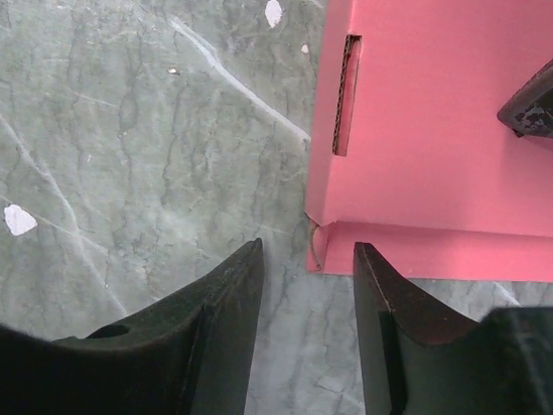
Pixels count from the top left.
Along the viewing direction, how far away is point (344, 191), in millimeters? 133 mm
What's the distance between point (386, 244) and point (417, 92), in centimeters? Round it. 6 cm
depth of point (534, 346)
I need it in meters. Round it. 0.03 m
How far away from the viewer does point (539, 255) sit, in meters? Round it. 0.17 m
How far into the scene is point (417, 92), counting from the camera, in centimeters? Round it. 13 cm
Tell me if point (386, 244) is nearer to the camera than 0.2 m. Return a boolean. true
